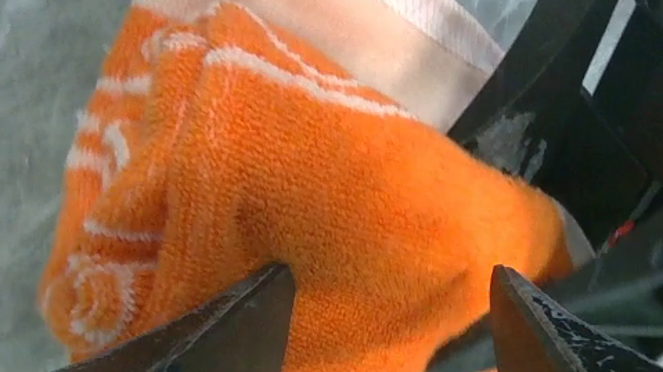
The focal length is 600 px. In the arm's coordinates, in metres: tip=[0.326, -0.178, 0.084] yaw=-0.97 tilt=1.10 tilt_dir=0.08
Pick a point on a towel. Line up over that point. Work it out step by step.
Towel: at (298, 65)
Going straight down, the gripper lands at: (367, 274)
Gap right in the image ≈ -0.015 m
Gap up in the image ≈ 0.053 m
Image right, in the arm's axes = (cos(yaw), sin(yaw)) = (cos(-0.97), sin(-0.97)) = (0.565, -0.825)
Image up, in the arm's axes = (-sin(yaw), cos(yaw)) = (0.825, 0.565)
Move = gap right × image right + gap up × image up = -0.015 × (0.565, -0.825) + 0.053 × (0.825, 0.565) = (0.035, 0.042) m
Goal = tip + move = (0.326, -0.178) + (0.035, 0.042) = (0.361, -0.136) m
Distance to move = √(0.035² + 0.042²) = 0.055 m
Lined up already (within 0.02 m)? 0.055 ≥ 0.02, so no
